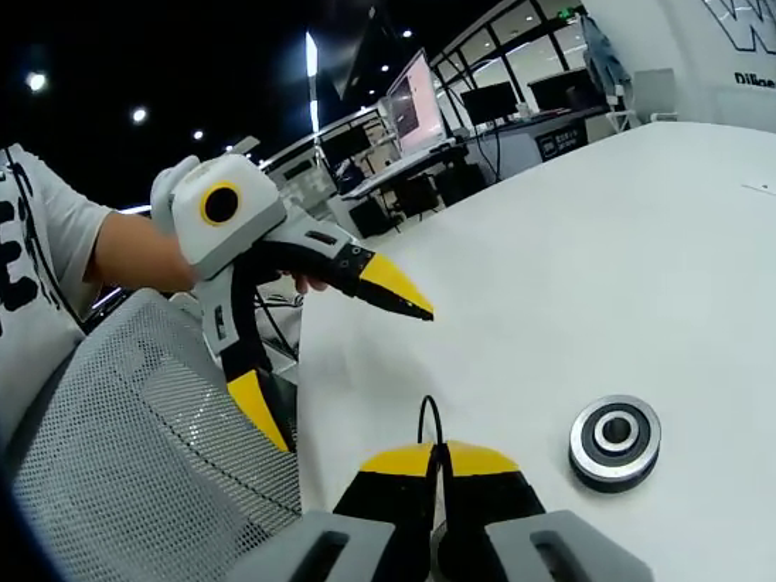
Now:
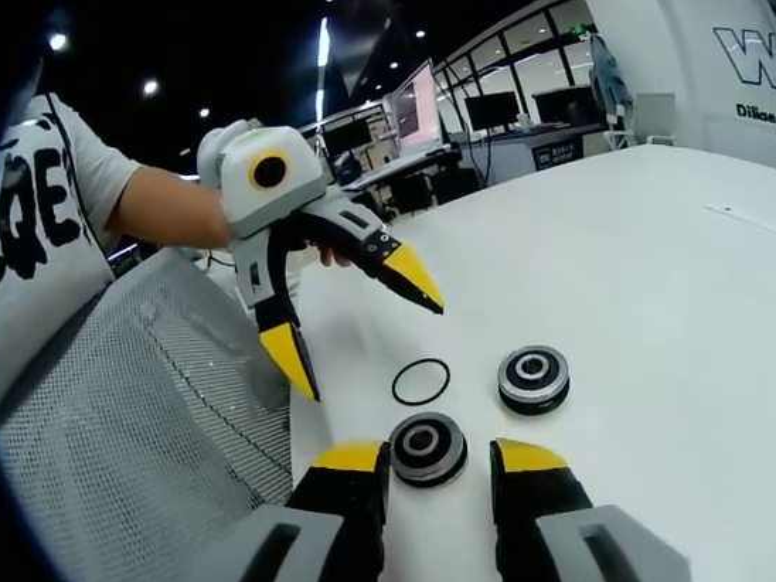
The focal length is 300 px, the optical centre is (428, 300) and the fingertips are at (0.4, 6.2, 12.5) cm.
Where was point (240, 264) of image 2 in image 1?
[205, 308]
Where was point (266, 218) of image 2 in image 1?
[228, 255]
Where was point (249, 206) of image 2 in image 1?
[207, 244]
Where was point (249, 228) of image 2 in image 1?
[212, 268]
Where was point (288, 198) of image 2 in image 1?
[247, 230]
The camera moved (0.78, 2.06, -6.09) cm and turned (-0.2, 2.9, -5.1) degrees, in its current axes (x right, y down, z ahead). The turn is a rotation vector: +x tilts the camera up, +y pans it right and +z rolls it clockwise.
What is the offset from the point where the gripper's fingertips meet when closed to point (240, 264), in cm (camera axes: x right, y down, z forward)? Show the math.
Match in image 1: (205, 308)
Lens distortion: too large to triangulate
Estimated depth ≈ 18.0 cm
Right of the camera ≈ -13.2 cm
Down from the camera ≈ -2.6 cm
From the fingertips = (right, down, depth) - fingertips = (-13.2, -2.6, 18.0) - (0.4, 6.2, 12.5) = (-13.6, -8.8, 5.5) cm
Is that point where the fingertips would close? no
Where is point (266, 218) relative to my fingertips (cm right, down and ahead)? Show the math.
Match in image 1: (228, 255)
Lens distortion: too large to triangulate
Estimated depth ≈ 18.4 cm
Right of the camera ≈ -11.4 cm
Down from the camera ≈ -5.8 cm
From the fingertips = (right, down, depth) - fingertips = (-11.4, -5.8, 18.4) - (0.4, 6.2, 12.5) = (-11.8, -12.0, 5.9) cm
Is that point where the fingertips would close? no
